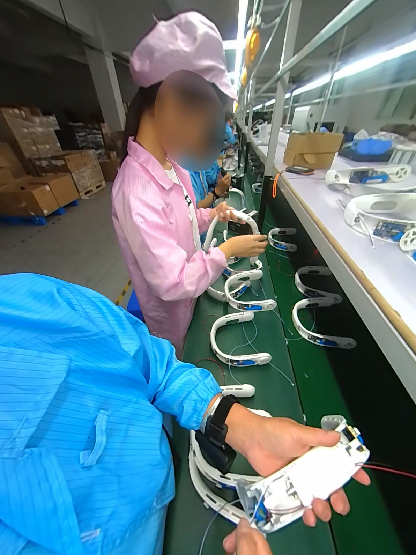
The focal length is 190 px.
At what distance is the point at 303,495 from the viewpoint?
244 millimetres

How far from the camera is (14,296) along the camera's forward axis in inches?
7.00

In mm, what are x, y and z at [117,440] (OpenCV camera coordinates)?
(-100, 180, 214)

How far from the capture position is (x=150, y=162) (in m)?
0.494

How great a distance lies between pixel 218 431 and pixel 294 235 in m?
1.373

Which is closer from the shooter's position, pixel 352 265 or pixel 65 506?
pixel 65 506

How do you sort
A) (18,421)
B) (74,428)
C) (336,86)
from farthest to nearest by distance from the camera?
(336,86) > (74,428) > (18,421)

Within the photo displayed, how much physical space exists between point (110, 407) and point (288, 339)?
75.6 cm

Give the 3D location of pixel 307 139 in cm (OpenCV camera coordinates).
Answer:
(48.0, -66.1, 93.3)

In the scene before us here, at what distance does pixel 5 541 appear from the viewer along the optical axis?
124mm

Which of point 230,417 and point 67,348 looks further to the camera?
point 230,417

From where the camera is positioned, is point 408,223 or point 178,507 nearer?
point 408,223

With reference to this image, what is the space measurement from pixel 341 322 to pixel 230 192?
131.3 cm

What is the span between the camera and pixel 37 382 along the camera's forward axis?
15.6 cm

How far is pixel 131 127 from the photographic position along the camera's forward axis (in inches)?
19.71

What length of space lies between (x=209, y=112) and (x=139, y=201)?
676 mm

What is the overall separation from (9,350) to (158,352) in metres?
0.266

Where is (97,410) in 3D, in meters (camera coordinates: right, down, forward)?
(-0.115, 0.137, 0.201)

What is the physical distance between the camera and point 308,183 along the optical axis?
32.88 inches

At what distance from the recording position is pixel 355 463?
10.26 inches

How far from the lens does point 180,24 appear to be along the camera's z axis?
1.077 feet

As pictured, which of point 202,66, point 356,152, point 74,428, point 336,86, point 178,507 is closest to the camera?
point 74,428

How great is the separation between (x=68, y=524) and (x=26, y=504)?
3.8cm
